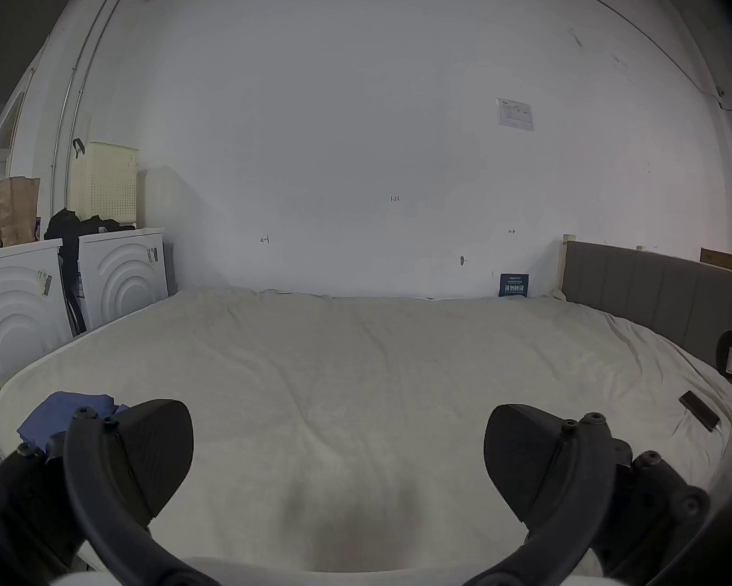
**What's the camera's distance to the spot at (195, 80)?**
~984mm.

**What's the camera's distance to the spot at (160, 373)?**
~454mm.

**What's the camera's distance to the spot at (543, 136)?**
~1047mm.

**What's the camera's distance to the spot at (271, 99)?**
~1041mm.

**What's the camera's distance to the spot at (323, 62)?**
~985mm.

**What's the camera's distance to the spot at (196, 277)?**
~1281mm.

